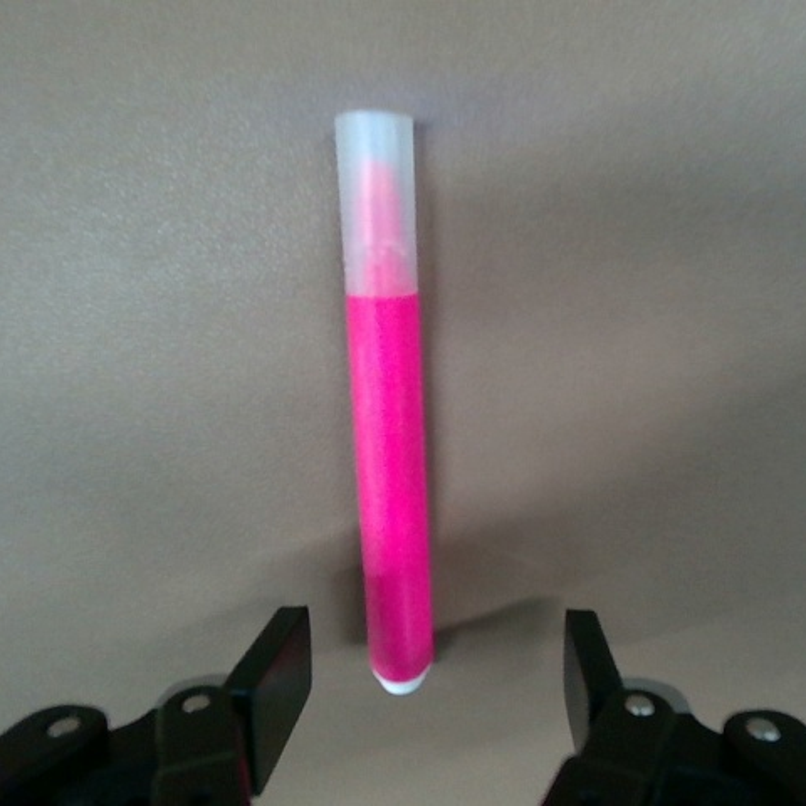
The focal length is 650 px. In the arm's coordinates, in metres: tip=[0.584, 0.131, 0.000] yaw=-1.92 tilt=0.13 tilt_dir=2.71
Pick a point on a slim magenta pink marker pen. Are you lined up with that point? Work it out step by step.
Slim magenta pink marker pen: at (373, 141)
Going straight down, the gripper lands at: (441, 642)
Offset right in the image ≈ -0.010 m
Offset up in the image ≈ 0.118 m
Image right, in the arm's axes = (cos(yaw), sin(yaw)) = (cos(-1.92), sin(-1.92)) = (-0.342, -0.940)
Image up, in the arm's axes = (-sin(yaw), cos(yaw)) = (0.940, -0.342)
Move = offset right × image right + offset up × image up = -0.010 × (-0.342, -0.940) + 0.118 × (0.940, -0.342) = (0.114, -0.031) m
Target = tip + move = (0.584, 0.131) + (0.114, -0.031) = (0.698, 0.100) m
Distance to move = √(0.114² + (-0.031)²) = 0.118 m
Lined up (within 0.02 m)? 0.118 ≥ 0.02, so no
